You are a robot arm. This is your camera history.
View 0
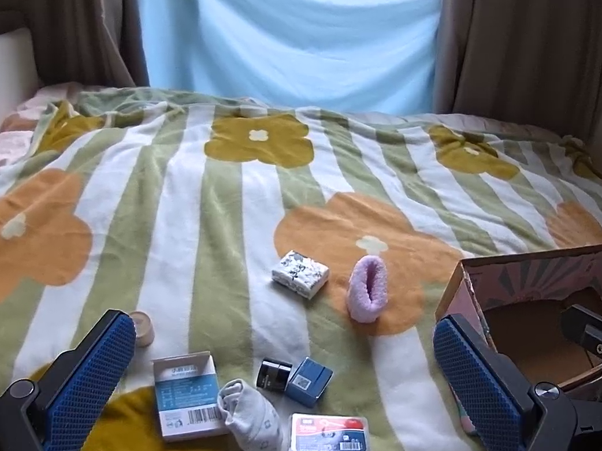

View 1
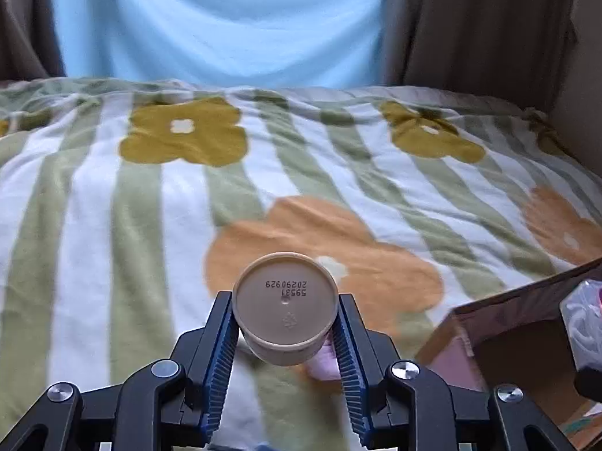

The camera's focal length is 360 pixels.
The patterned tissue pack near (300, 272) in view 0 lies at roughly 0.450 metres from the camera.
